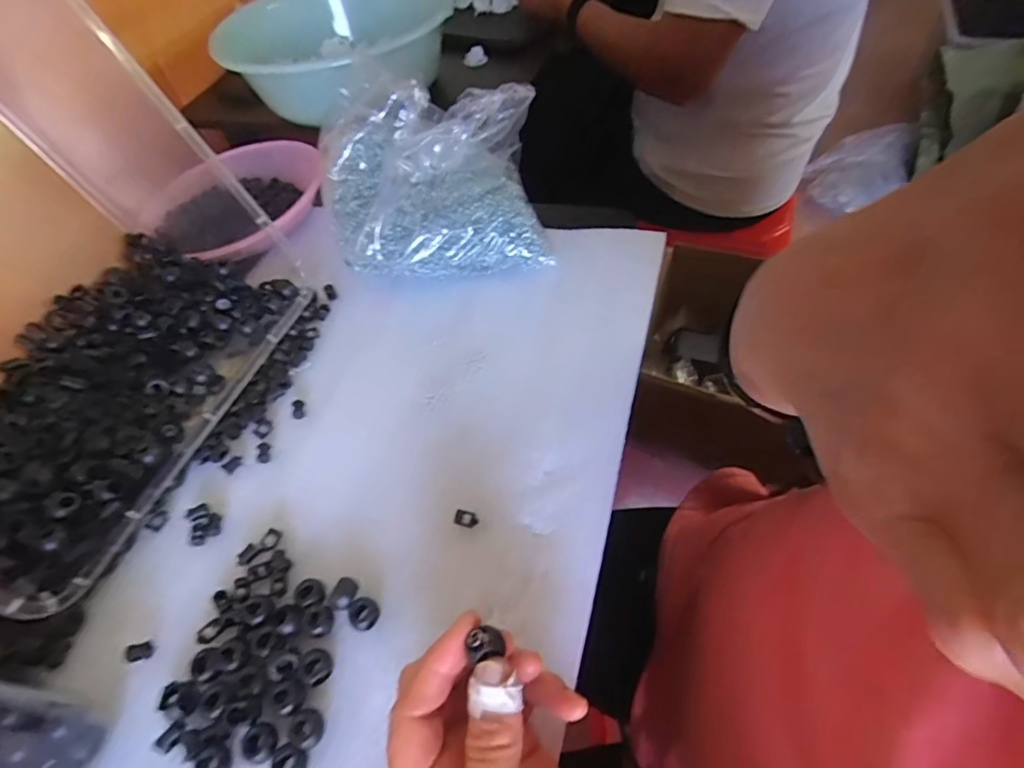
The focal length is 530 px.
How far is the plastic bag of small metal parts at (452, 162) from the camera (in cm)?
44.8
